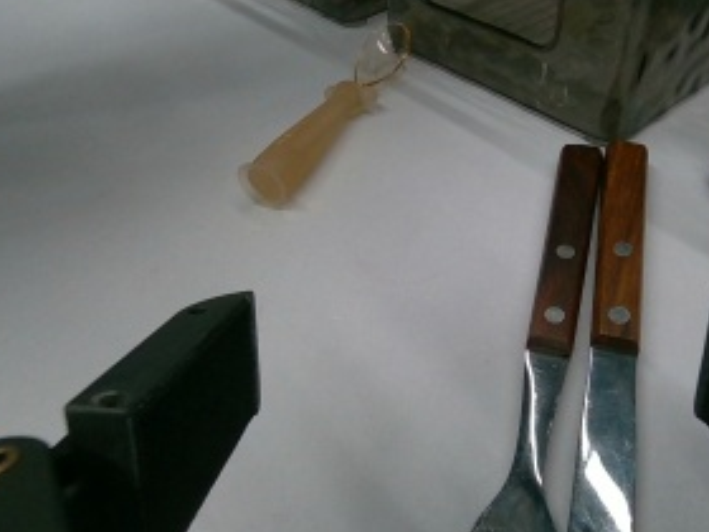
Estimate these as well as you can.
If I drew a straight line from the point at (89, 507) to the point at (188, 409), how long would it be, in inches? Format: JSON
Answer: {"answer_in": 0.6}
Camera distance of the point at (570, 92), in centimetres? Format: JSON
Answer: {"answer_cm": 21.8}
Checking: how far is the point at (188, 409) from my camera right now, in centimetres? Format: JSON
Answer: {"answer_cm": 7.5}
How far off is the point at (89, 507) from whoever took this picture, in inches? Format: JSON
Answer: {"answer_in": 2.6}
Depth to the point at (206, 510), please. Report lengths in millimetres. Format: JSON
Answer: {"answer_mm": 142}
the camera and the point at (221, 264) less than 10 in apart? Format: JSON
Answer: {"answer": true}
